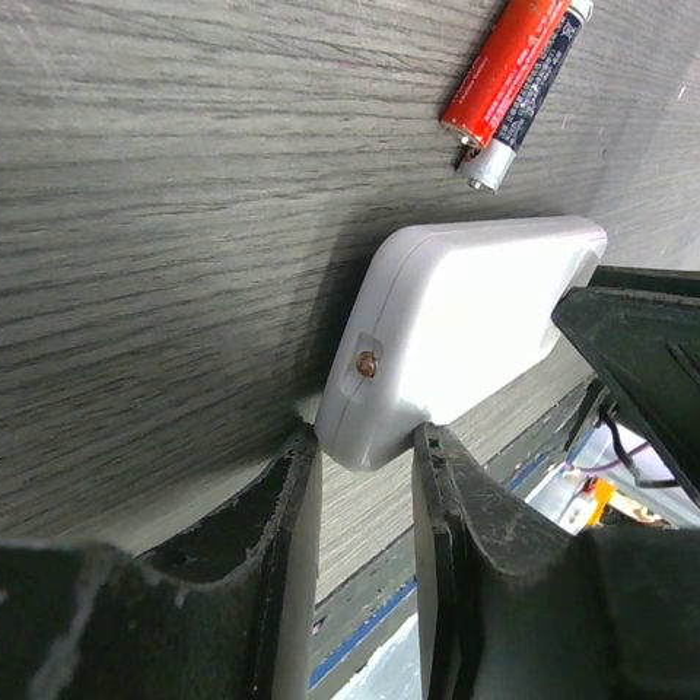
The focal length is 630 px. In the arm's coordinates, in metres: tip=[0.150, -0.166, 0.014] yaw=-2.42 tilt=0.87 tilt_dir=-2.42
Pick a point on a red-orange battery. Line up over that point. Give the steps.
Red-orange battery: at (487, 94)
Spot straight below the gripper: (373, 429)
Offset right in the image ≈ 0.039 m
Offset up in the image ≈ 0.067 m
Image right, in the arm's axes = (cos(yaw), sin(yaw)) = (cos(-2.42), sin(-2.42)) = (-0.751, -0.661)
Image up, in the arm's axes = (-sin(yaw), cos(yaw)) = (0.661, -0.751)
Move = offset right × image right + offset up × image up = 0.039 × (-0.751, -0.661) + 0.067 × (0.661, -0.751) = (0.015, -0.076) m
Target = tip + move = (0.150, -0.166) + (0.015, -0.076) = (0.165, -0.242) m
Length of the move = √(0.015² + (-0.076)²) = 0.077 m
Already lined up (within 0.02 m)? 0.077 ≥ 0.02, so no
